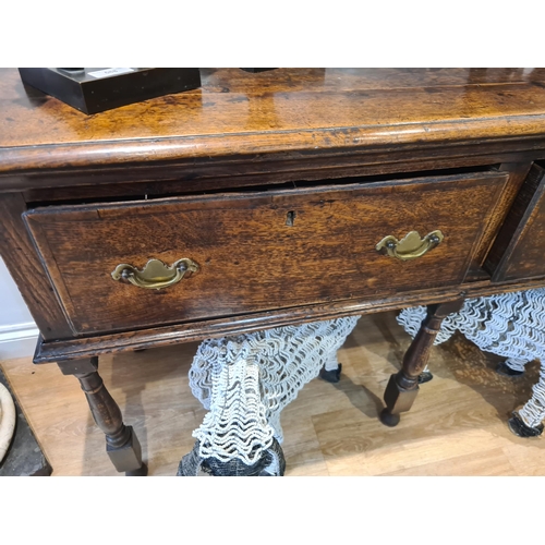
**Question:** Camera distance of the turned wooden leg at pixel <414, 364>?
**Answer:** About 121.1 cm

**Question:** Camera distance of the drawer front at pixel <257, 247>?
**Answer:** About 84.9 cm

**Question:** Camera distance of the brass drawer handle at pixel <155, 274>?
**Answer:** About 83.0 cm

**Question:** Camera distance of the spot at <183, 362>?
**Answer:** About 150.5 cm

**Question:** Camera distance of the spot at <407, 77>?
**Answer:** About 90.0 cm

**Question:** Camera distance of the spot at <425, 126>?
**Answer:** About 79.0 cm

